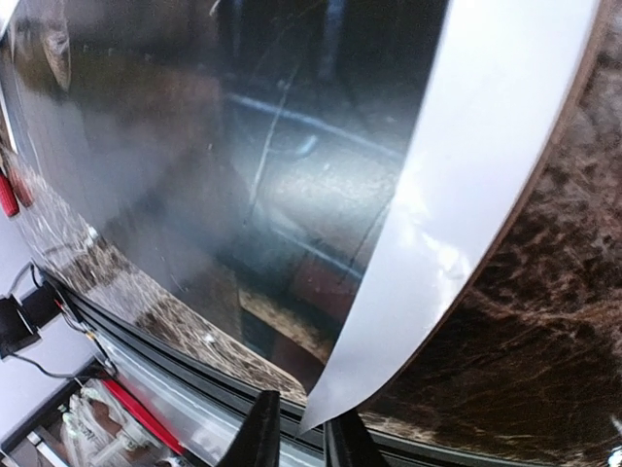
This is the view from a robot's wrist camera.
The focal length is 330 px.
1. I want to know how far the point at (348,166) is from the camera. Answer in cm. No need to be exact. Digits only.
5
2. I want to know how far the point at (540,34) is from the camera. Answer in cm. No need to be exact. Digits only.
3
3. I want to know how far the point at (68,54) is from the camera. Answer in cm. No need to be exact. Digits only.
8
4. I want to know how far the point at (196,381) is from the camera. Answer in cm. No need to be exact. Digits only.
18
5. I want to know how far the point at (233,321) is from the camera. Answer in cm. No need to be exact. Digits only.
10
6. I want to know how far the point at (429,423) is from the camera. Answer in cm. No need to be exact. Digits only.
8
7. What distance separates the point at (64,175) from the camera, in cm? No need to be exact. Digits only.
13
